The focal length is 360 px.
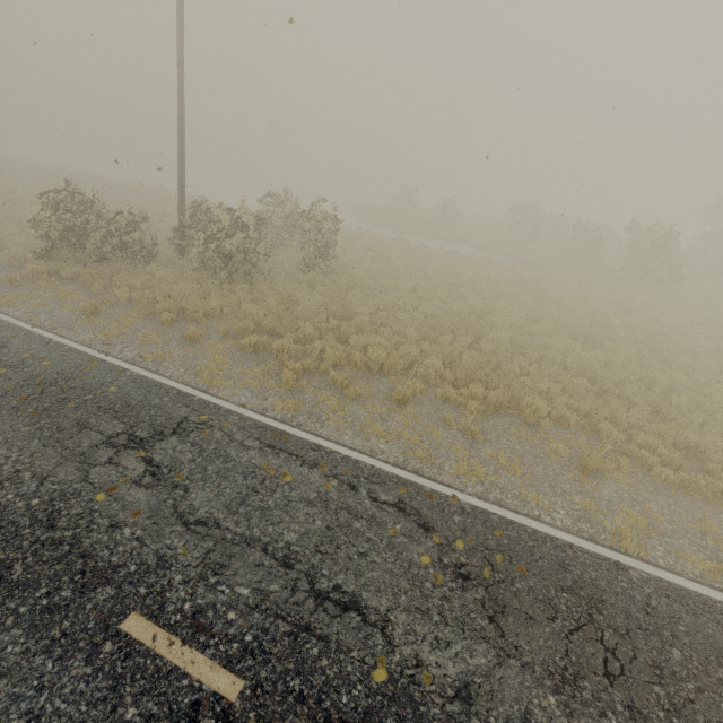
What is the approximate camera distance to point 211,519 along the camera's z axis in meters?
5.12

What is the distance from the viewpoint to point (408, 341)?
1098 cm

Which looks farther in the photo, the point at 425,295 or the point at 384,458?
the point at 425,295

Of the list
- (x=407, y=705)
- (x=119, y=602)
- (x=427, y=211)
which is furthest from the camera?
(x=427, y=211)

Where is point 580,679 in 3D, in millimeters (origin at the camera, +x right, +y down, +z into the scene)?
(2421, 3522, 4004)

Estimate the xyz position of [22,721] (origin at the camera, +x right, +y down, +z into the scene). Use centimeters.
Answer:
(-303, 321, 322)

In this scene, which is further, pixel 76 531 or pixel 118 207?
pixel 118 207

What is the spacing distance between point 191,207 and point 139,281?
148 inches

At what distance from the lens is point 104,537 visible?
4711 mm

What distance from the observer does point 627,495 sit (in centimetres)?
684

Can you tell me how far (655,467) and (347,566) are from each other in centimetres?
657

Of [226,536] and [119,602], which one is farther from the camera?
[226,536]

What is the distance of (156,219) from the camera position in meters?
19.8

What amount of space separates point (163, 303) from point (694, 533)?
13.4 metres

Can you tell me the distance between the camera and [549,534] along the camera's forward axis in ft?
18.7

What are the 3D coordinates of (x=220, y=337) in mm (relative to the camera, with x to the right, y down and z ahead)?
(-3982, -688, 10234)

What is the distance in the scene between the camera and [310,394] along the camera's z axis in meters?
8.38

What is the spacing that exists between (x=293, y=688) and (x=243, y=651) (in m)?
0.64

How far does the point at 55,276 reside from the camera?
1253 cm

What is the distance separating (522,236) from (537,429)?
24.7m

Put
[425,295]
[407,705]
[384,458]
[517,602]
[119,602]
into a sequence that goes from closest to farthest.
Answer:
1. [407,705]
2. [119,602]
3. [517,602]
4. [384,458]
5. [425,295]
